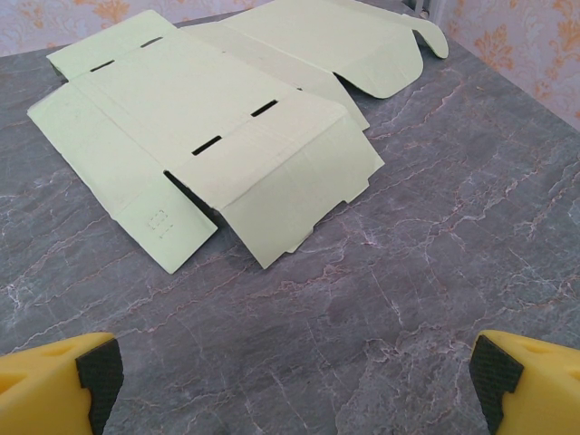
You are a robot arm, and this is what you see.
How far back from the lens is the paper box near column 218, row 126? 22 cm
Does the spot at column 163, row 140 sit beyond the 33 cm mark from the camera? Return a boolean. false
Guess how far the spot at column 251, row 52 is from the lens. 28 cm
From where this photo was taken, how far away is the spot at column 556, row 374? 7 cm
